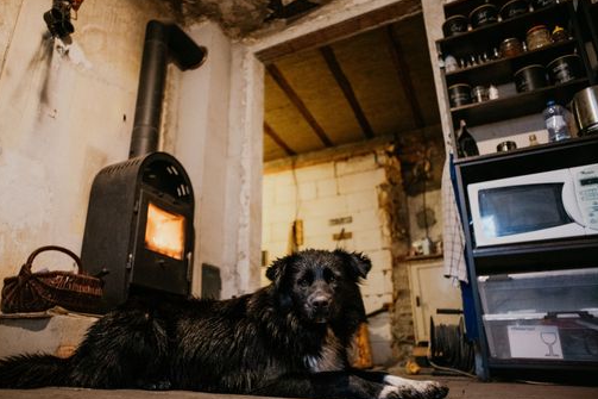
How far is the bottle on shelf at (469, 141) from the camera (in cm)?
287.9
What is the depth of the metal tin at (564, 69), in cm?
259.4
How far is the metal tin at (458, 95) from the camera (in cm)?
296.0
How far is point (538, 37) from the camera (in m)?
2.760
